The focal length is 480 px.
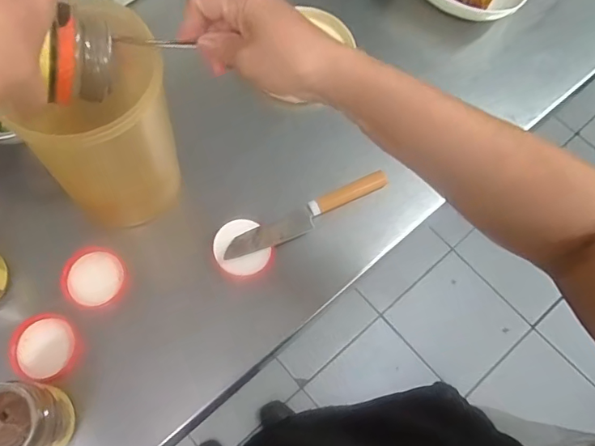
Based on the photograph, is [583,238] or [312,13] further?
[312,13]

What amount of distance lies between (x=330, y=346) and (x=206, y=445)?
1.401 feet

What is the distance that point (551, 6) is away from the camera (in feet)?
2.17

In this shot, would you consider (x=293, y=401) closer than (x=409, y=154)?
No

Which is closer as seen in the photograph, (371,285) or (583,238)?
(583,238)

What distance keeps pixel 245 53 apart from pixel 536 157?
19.7cm

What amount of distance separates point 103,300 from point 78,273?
3.8 cm

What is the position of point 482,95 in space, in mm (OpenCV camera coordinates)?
(220, -152, 628)

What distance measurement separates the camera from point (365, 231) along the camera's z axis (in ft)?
1.73

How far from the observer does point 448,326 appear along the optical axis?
1379 millimetres

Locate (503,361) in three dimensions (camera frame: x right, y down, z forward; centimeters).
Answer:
(54.6, 37.5, 135.3)

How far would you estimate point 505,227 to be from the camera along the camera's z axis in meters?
0.34

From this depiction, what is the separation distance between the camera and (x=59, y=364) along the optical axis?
44.1 cm

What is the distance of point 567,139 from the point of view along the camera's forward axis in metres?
1.68

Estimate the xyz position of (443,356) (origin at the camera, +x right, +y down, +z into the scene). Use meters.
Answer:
(0.395, 0.371, 1.369)

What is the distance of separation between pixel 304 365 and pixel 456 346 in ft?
1.38

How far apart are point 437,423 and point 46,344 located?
365 mm

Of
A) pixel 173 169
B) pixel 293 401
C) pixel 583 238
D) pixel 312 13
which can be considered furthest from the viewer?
pixel 293 401

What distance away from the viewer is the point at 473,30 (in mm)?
637

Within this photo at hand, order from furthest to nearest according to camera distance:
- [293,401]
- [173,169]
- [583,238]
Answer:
[293,401] → [173,169] → [583,238]

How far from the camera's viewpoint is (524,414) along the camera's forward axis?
1.33m

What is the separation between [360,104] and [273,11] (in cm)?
8.2

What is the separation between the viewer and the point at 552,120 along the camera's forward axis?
1671 millimetres
